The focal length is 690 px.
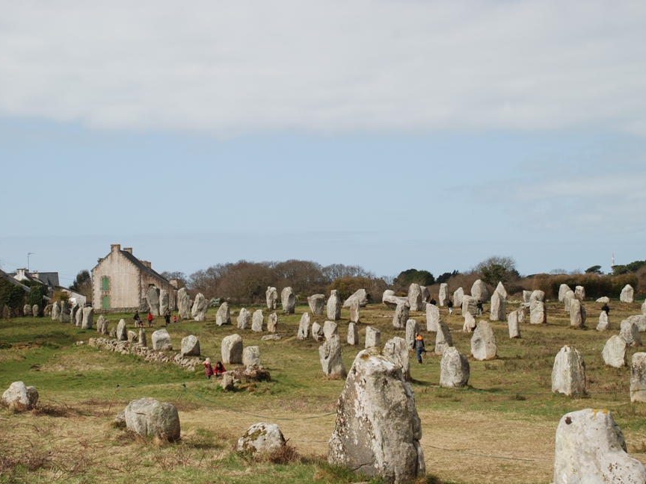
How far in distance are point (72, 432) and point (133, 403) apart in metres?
1.45

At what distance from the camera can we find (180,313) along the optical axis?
49129 mm

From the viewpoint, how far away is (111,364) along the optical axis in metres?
27.3

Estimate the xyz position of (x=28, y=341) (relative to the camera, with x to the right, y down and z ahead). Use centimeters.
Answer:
(-1482, 503, 3482)

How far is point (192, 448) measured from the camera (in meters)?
11.1

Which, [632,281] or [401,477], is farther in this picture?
[632,281]

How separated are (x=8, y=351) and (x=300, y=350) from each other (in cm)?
1265

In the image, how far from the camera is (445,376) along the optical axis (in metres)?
19.5

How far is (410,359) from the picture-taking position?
26.5m

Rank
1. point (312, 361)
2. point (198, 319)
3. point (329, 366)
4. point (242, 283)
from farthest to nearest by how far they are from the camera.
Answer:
1. point (242, 283)
2. point (198, 319)
3. point (312, 361)
4. point (329, 366)

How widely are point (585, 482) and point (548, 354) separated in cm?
1846

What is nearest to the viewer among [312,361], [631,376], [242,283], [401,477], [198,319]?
[401,477]

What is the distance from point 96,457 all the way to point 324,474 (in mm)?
3705

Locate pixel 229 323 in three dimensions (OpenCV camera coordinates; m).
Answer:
(-5.70, 4.98, 42.19)

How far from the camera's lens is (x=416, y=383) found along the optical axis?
20.1 metres

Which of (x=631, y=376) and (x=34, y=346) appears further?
(x=34, y=346)

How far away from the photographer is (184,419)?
1510 cm

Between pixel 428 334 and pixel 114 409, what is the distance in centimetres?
2037

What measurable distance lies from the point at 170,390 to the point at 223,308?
22.5m

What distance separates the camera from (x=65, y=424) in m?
13.1

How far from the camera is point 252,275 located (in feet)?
241

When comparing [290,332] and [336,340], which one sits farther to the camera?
[290,332]

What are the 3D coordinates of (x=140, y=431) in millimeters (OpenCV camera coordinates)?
(-3031, 3145, 11438)
